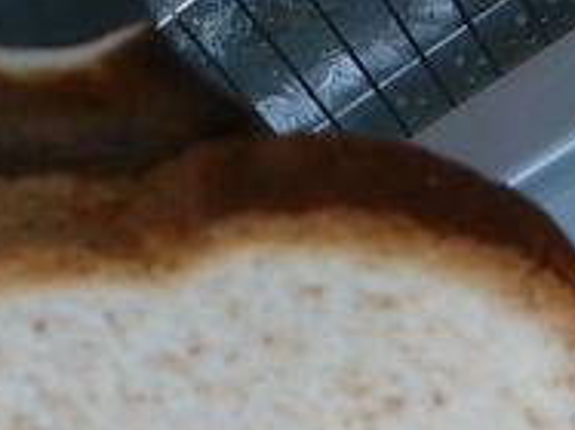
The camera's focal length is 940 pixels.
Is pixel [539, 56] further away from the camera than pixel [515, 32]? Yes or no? No.
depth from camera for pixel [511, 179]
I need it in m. About 0.201 m.
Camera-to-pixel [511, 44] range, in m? About 0.373 m.
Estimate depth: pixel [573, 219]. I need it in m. About 0.210 m.
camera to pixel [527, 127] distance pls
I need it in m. About 0.199 m.
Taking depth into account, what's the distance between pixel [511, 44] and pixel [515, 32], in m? About 0.005 m.
